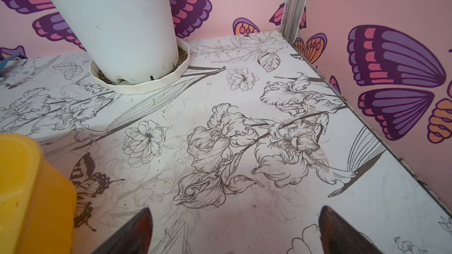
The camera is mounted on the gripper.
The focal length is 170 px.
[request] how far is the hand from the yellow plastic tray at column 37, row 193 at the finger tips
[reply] Roughly 14.1 cm.
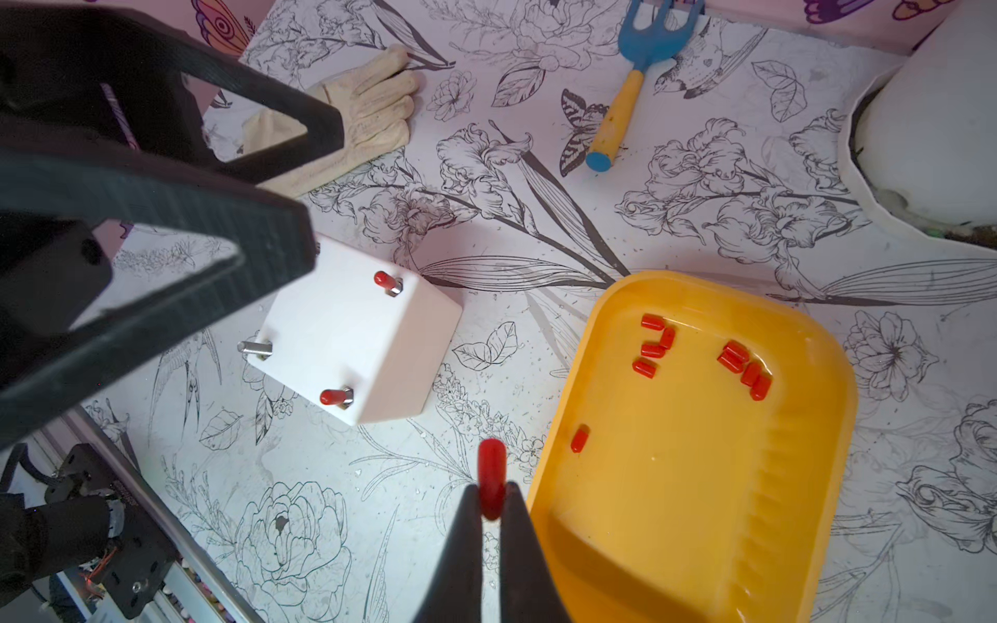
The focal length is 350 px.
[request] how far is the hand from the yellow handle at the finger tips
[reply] Roughly 33.2 cm.
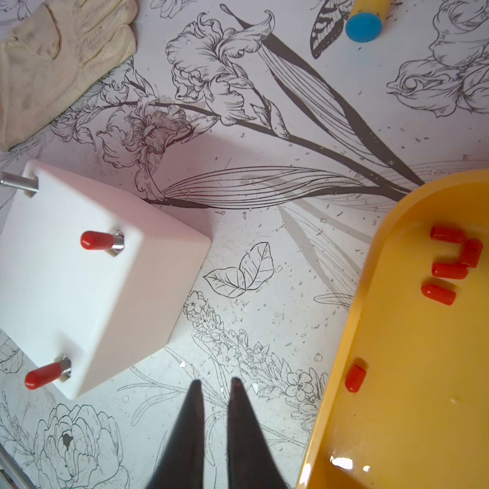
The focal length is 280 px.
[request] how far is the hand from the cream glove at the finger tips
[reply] Roughly 38.5 cm.
